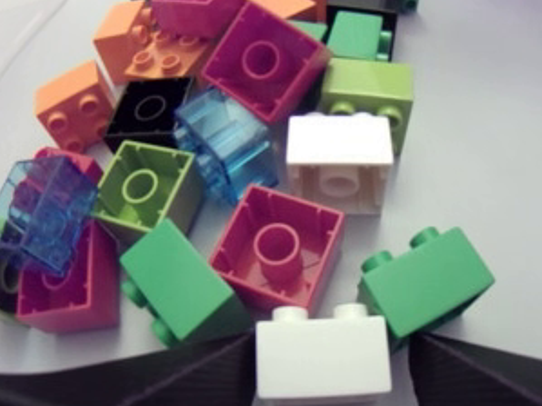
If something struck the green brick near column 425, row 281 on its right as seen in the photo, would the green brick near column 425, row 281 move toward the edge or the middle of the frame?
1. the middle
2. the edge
1
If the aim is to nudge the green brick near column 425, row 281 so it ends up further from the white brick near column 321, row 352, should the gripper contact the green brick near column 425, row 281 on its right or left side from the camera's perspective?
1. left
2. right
1
